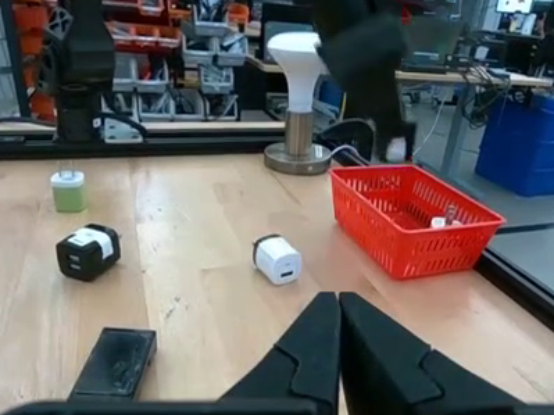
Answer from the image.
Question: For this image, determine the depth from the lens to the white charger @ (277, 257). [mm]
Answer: 368 mm.

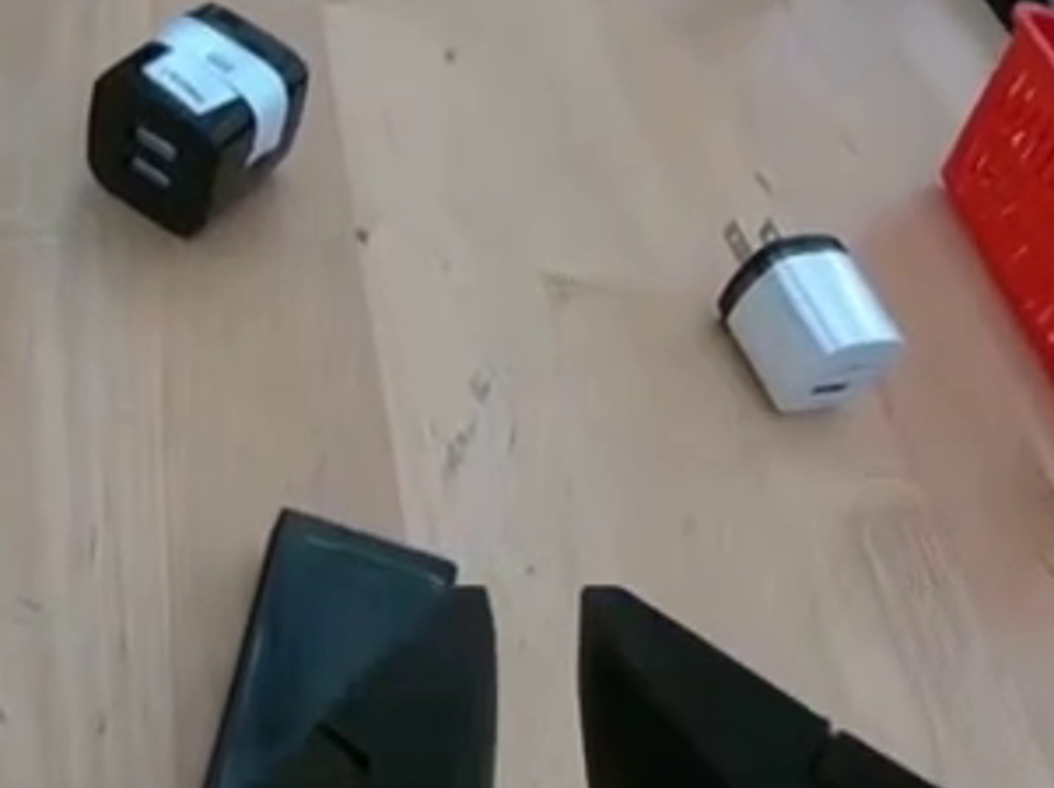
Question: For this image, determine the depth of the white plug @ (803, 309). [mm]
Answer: 270 mm.

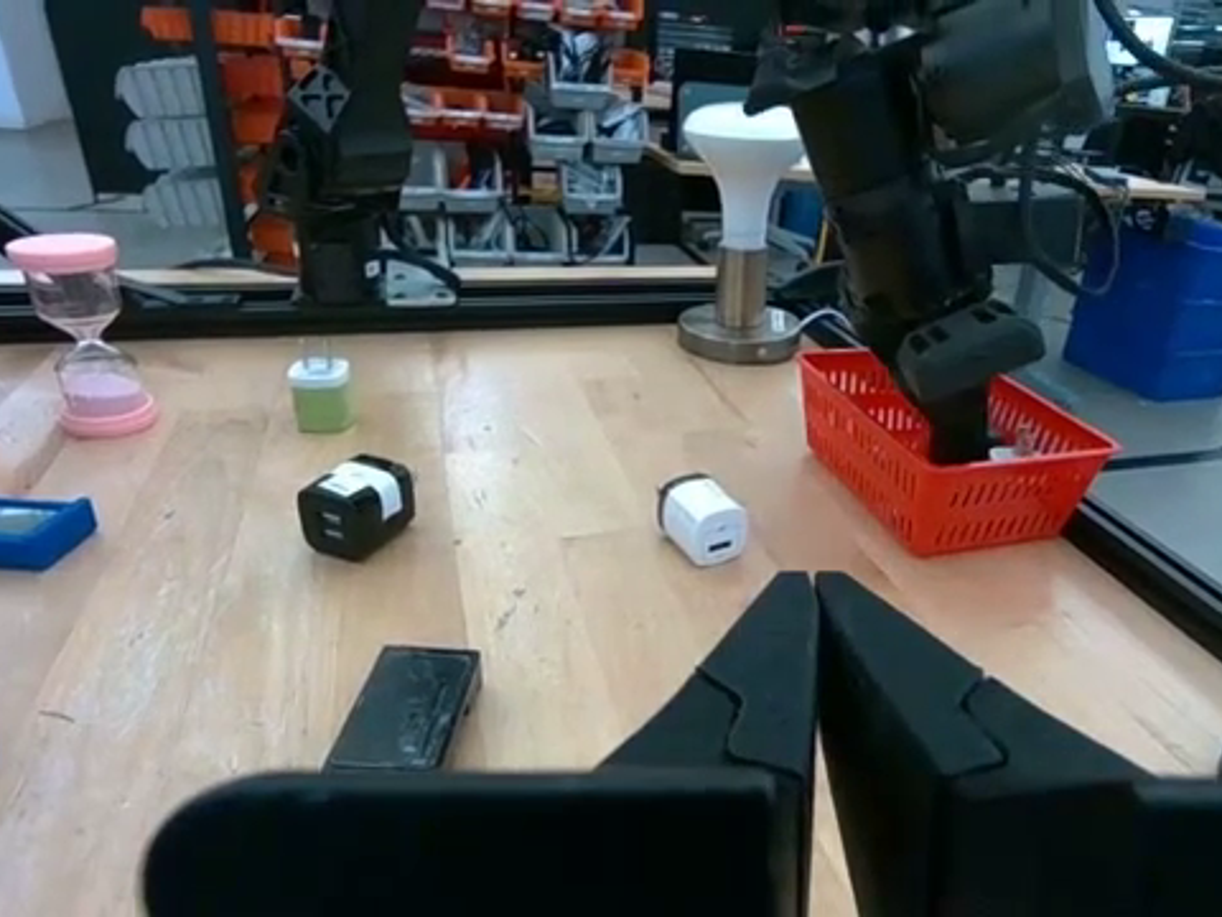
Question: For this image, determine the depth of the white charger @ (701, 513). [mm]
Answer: 370 mm.

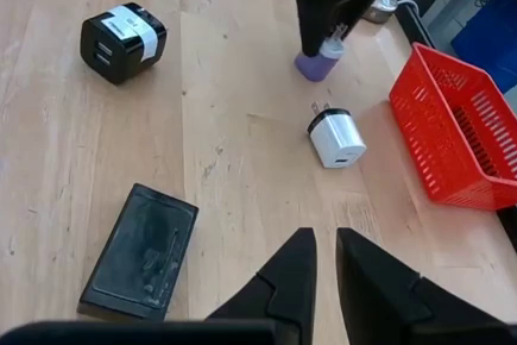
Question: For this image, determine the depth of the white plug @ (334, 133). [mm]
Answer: 272 mm.

